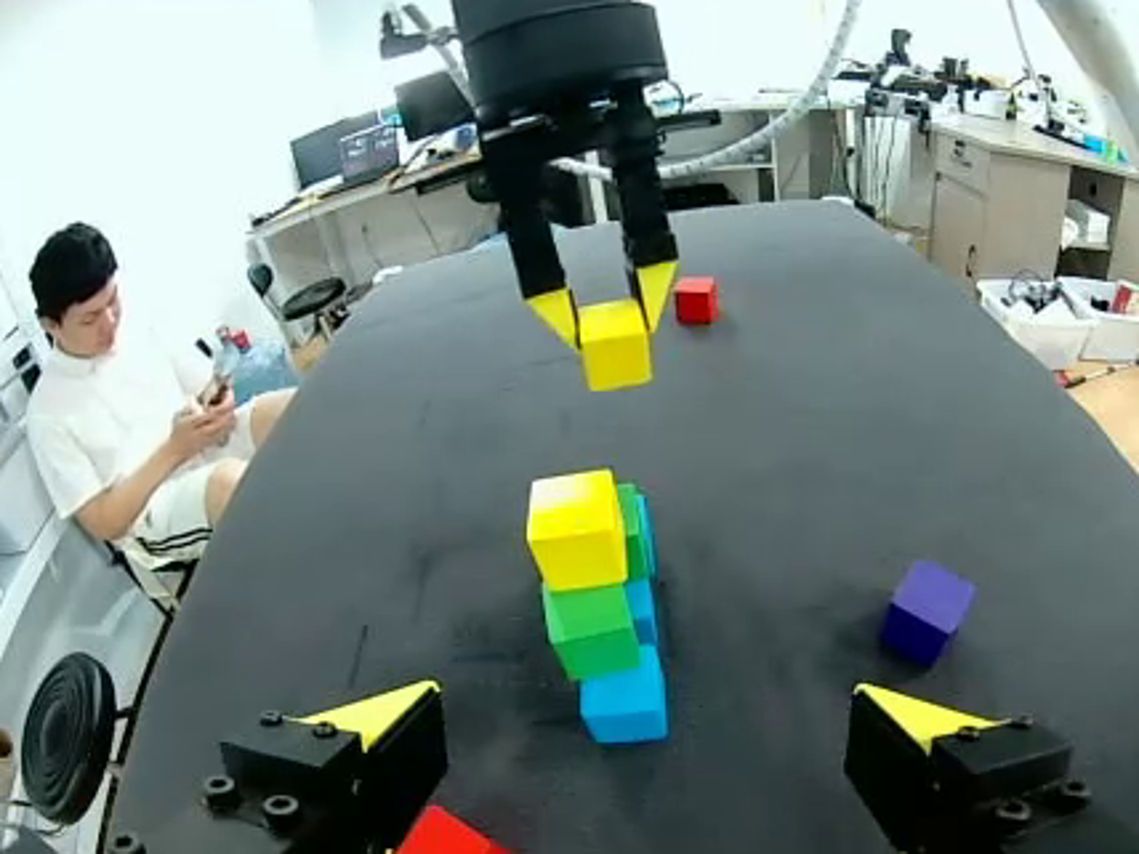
How wide does the hand have to open to take the green cube seen at (592,629)? Report lengths in cm.
=> 3.1 cm.
Let's figure out how wide the yellow cube seen at (578,554) is. Report lengths in cm.
=> 3.2 cm.
